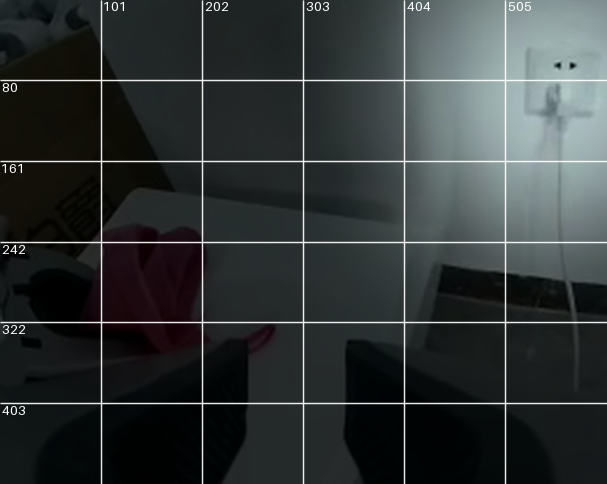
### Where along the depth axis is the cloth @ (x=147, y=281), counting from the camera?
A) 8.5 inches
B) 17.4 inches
A) 8.5 inches

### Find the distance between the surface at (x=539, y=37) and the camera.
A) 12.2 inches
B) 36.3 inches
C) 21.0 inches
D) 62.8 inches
A) 12.2 inches

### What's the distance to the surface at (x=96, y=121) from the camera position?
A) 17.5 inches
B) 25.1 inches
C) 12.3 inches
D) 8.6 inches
A) 17.5 inches

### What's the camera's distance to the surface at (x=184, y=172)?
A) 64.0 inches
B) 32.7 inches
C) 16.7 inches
C) 16.7 inches

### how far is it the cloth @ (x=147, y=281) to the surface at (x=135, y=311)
0.8 inches

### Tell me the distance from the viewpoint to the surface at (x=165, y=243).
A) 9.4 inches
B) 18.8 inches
A) 9.4 inches

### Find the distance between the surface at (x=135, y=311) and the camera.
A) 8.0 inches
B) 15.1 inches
A) 8.0 inches

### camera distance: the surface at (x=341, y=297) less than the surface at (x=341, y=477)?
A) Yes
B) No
B) No

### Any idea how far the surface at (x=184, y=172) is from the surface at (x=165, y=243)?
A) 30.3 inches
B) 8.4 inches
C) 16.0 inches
B) 8.4 inches

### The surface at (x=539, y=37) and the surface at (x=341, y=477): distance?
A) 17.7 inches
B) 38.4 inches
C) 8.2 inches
A) 17.7 inches

